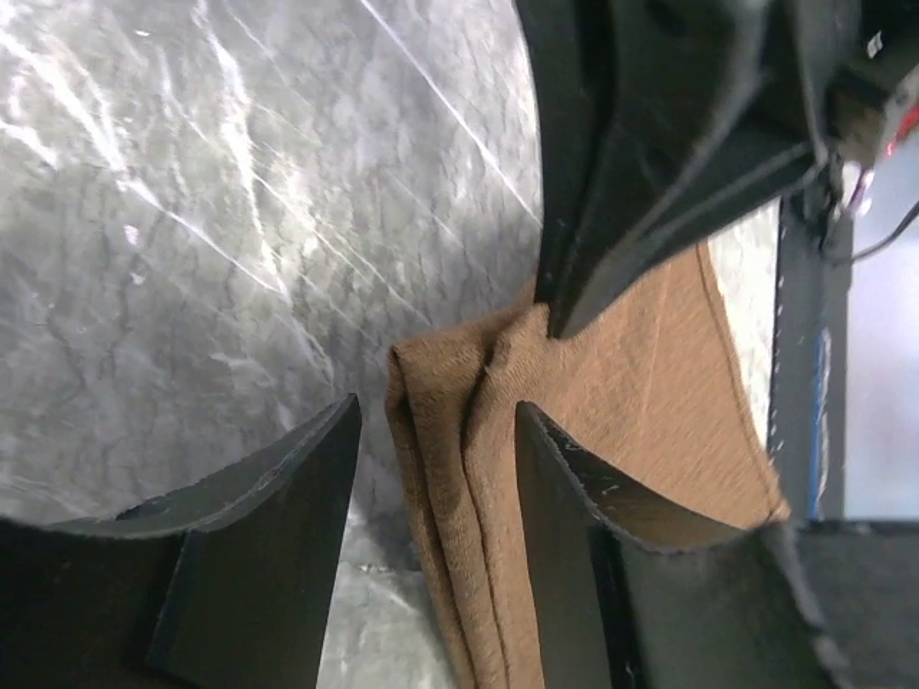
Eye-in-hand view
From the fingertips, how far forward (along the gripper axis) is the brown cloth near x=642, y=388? 7.8 centimetres
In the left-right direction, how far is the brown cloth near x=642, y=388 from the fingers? right by 9.5 centimetres
